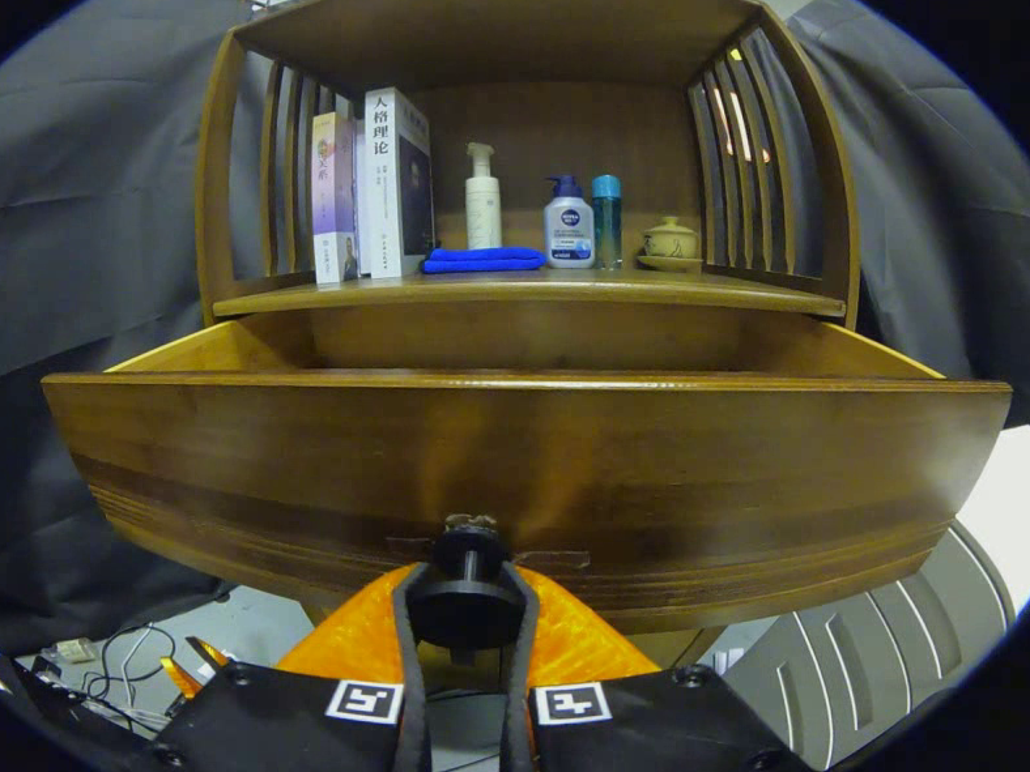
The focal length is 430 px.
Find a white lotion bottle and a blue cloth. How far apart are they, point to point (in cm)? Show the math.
White lotion bottle: at (481, 184), depth ≈ 46.7 cm
Blue cloth: at (486, 259), depth ≈ 44.9 cm
Offset in the image plane ≈ 12.8 cm
Depth offset = 46.7 − 44.9 = 1.8 cm
Straight-line distance = √(offset in the image plane² + depth offset²) = √(12.8² + 1.8²) = 12.9 cm
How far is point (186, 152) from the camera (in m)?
0.647
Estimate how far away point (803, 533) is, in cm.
12.9
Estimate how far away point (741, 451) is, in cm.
12.1
